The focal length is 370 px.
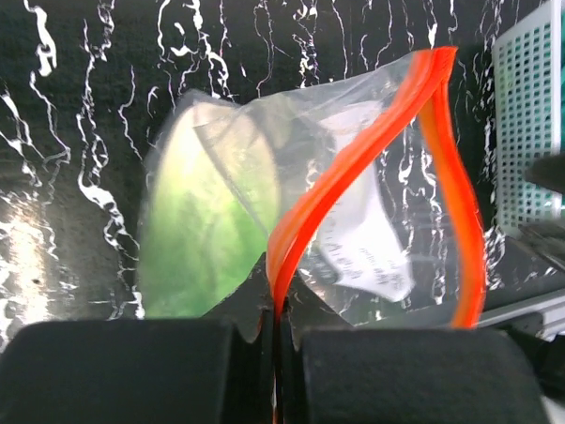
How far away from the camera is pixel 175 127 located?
0.340 meters

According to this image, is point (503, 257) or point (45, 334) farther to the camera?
point (503, 257)

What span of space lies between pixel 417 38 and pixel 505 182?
0.234 m

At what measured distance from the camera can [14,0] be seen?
11.20 inches

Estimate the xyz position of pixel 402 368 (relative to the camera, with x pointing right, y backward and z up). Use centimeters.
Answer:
(1.0, -3.1, -1.4)

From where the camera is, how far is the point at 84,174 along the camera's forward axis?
0.312 metres

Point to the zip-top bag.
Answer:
(358, 202)

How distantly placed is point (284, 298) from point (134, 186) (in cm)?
27.2

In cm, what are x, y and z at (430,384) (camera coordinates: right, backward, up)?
(1.3, -3.1, -1.5)

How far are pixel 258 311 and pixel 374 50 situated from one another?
0.419m

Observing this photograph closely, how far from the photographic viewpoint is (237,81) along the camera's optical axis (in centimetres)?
36.3

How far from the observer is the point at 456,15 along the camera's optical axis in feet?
1.577

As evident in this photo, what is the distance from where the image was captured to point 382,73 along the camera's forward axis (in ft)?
1.425

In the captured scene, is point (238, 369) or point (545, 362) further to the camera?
point (545, 362)

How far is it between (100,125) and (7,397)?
0.327 m

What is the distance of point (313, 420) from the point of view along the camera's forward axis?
3.1cm

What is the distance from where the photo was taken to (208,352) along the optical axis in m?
0.033

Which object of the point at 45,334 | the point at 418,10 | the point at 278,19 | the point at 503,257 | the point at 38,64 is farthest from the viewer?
the point at 503,257
